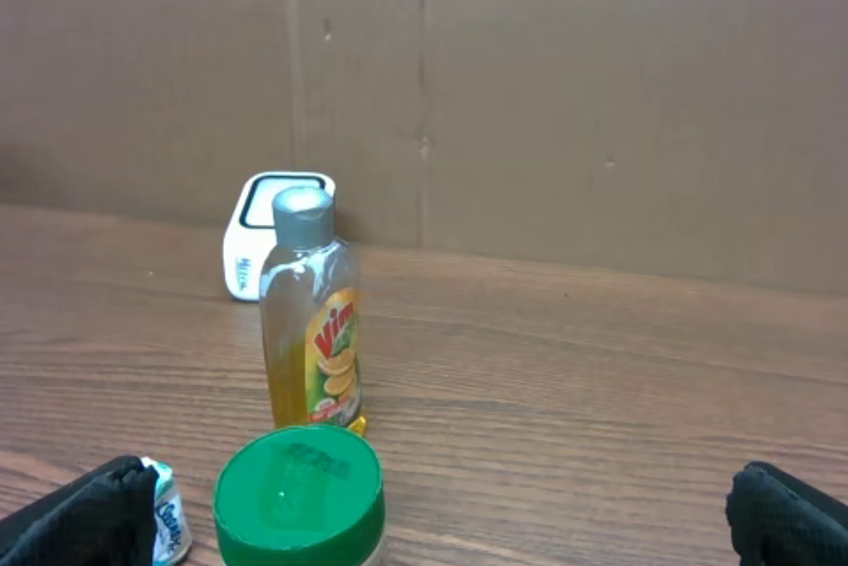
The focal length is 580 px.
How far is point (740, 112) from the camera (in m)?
0.536
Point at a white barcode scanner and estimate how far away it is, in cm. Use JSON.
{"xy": [251, 235], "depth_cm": 51.2}
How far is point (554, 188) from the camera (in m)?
0.600
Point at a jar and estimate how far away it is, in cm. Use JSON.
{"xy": [297, 501], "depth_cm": 21.3}
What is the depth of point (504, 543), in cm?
30.3
